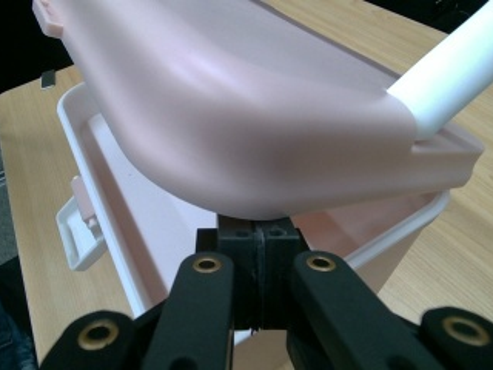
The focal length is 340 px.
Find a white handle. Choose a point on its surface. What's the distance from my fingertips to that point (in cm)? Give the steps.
Where the fingertips would meet: at (243, 204), depth ≈ 11.2 cm
White handle: at (492, 40), depth ≈ 8.8 cm
Forward = object depth − fingertip depth = 8.8 − 11.2 = -2.4 cm
Right of the fingertips ≈ 6.4 cm
Down from the fingertips ≈ -4.5 cm
Total distance = √(forward² + right² + down²) = √((-2.4)² + 6.4² + (-4.5)²) = 8.2 cm
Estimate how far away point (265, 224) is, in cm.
8.2
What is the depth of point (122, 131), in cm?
8.8
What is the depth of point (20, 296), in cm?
34.7
